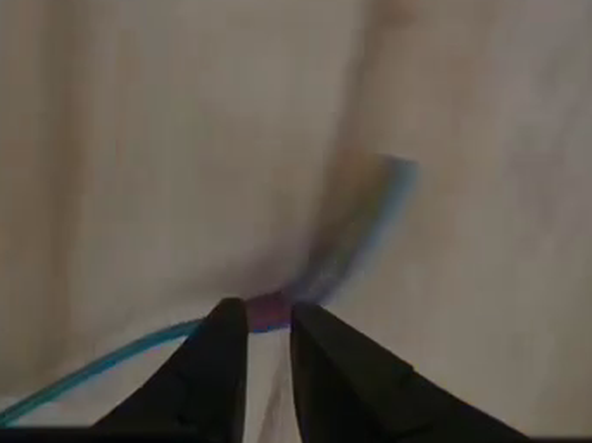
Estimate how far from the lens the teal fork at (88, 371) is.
Its depth is about 157 millimetres.
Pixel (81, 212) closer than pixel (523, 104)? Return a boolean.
True
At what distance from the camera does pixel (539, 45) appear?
About 168 millimetres from the camera.
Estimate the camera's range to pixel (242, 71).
149 millimetres.
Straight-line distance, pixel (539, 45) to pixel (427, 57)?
Just about 34 millimetres.
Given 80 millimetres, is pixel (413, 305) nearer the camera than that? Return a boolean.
False
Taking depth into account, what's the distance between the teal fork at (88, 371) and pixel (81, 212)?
Around 48 millimetres.
